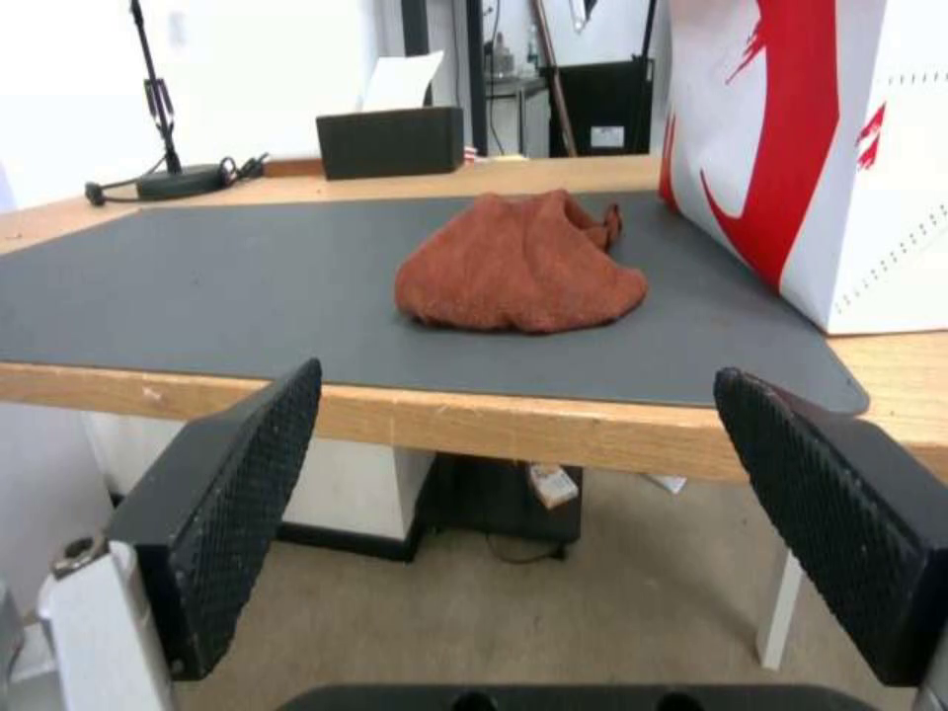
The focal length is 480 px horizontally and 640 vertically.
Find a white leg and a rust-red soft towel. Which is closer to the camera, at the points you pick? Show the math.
White leg: at (771, 650), depth ≈ 92.7 cm
Rust-red soft towel: at (524, 265), depth ≈ 29.8 cm
Comparison: 29.8 < 92.7
Closer to the camera: rust-red soft towel
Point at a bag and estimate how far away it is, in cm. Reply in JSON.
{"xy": [805, 154], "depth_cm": 26.3}
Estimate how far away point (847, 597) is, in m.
0.083
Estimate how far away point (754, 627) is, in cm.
100.3
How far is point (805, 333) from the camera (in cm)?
26.4
